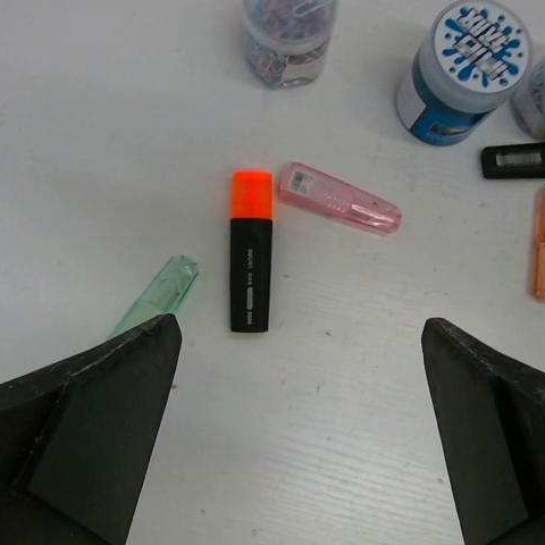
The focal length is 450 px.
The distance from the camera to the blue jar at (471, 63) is twenty-six centimetres.
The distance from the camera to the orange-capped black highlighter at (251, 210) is twenty-nine centimetres.
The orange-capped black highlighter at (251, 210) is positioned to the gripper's left.
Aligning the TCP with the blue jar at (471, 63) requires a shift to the right.
